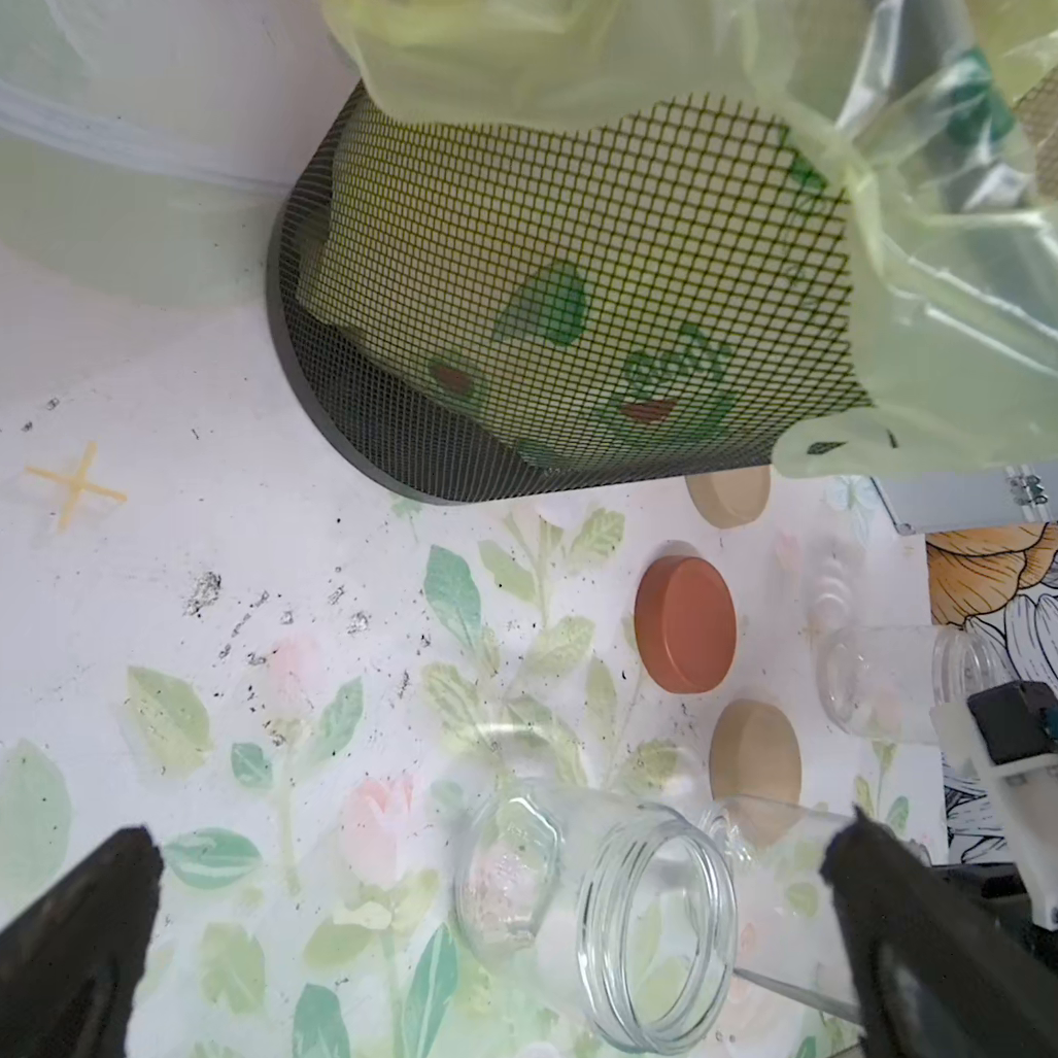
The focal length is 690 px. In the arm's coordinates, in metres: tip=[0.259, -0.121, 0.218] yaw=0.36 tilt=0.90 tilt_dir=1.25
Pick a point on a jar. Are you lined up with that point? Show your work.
Jar: pixel (591, 889)
Spot straight below the gripper: (152, 711)
Error right in the picture ≈ 0.151 m
Error up in the picture ≈ -0.069 m
Picture right, in the arm's axes = (cos(yaw), sin(yaw)) = (cos(0.36), sin(0.36)) = (0.936, 0.352)
Picture up, in the arm's axes = (-sin(yaw), cos(yaw)) = (-0.352, 0.936)
Move = error right × picture right + error up × picture up = 0.151 × (0.936, 0.352) + (-0.069) × (-0.352, 0.936) = (0.166, -0.011) m
Target = tip + move = (0.259, -0.121) + (0.166, -0.011) = (0.425, -0.132) m
Length of the move = √(0.166² + (-0.011)²) = 0.166 m
Lined up (within 0.02 m)? 0.166 ≥ 0.02, so no
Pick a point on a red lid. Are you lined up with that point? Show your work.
Red lid: pixel (687, 627)
Spot straight below the gripper: (152, 711)
Error right in the picture ≈ 0.302 m
Error up in the picture ≈ 0.025 m
Picture right, in the arm's axes = (cos(yaw), sin(yaw)) = (cos(0.36), sin(0.36)) = (0.936, 0.352)
Picture up, in the arm's axes = (-sin(yaw), cos(yaw)) = (-0.352, 0.936)
Move = error right × picture right + error up × picture up = 0.302 × (0.936, 0.352) + 0.025 × (-0.352, 0.936) = (0.274, 0.130) m
Target = tip + move = (0.259, -0.121) + (0.274, 0.130) = (0.533, 0.009) m
Length of the move = √(0.274² + 0.130²) = 0.303 m
Lined up (within 0.02 m)? 0.303 ≥ 0.02, so no
